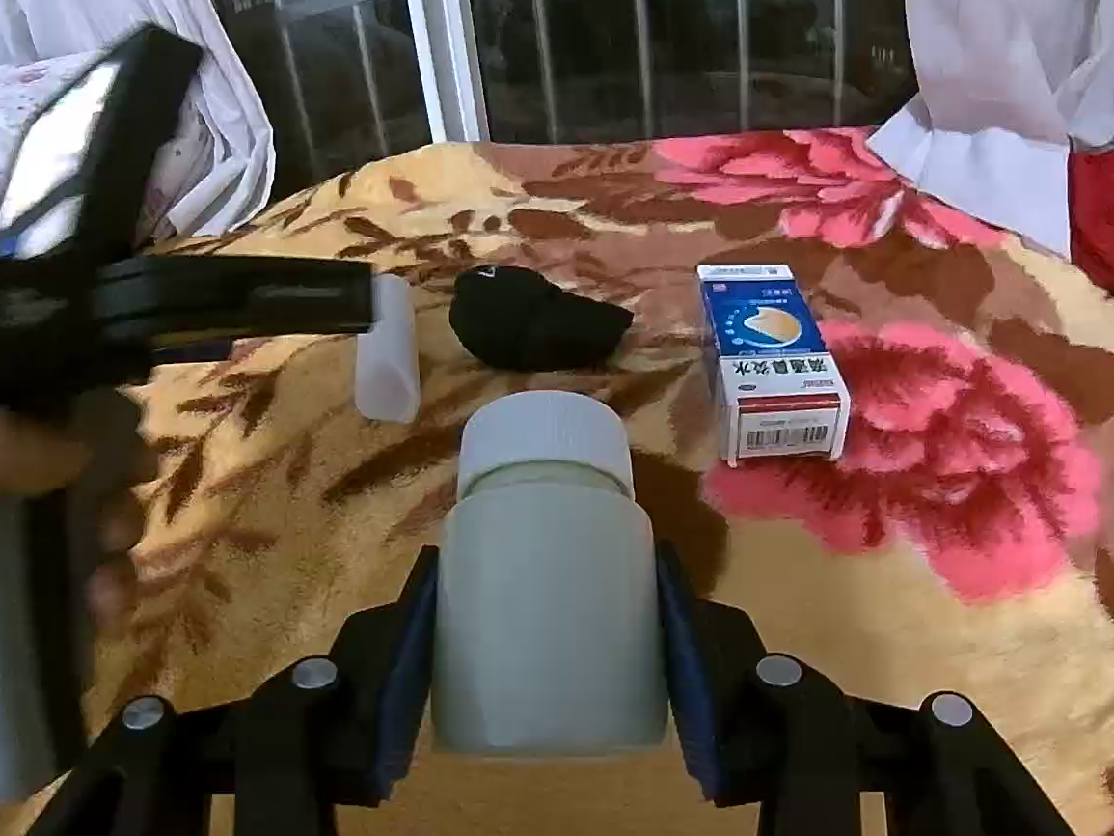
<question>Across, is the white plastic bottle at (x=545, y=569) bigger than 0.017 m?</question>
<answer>yes</answer>
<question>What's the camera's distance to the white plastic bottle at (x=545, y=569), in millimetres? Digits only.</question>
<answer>96</answer>
